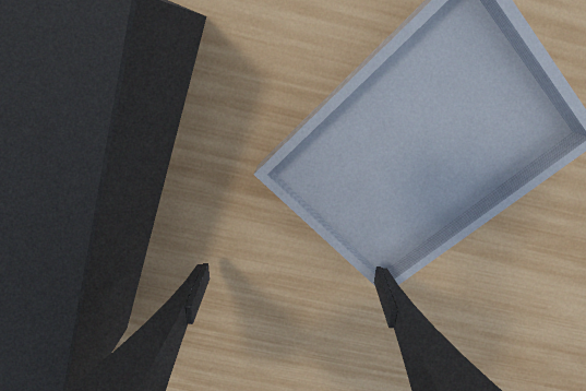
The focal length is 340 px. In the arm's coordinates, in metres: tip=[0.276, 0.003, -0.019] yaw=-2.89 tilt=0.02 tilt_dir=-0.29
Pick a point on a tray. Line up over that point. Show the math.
Tray: pixel (432, 131)
Spot straight below the gripper: (292, 256)
Offset right in the picture ≈ 0.057 m
Offset up in the picture ≈ 0.066 m
Picture right, in the arm's axes = (cos(yaw), sin(yaw)) = (cos(-2.89), sin(-2.89)) = (-0.969, -0.249)
Picture up, in the arm's axes = (-sin(yaw), cos(yaw)) = (0.249, -0.969)
Move = offset right * picture right + offset up * picture up = 0.057 * (-0.969, -0.249) + 0.066 * (0.249, -0.969) = (-0.039, -0.078) m
Target = tip + move = (0.276, 0.003) + (-0.039, -0.078) = (0.237, -0.075) m
Length of the move = sqrt((-0.039)^2 + (-0.078)^2) = 0.087 m
Lined up before moving (within 0.02 m)? 0.087 >= 0.02, so no
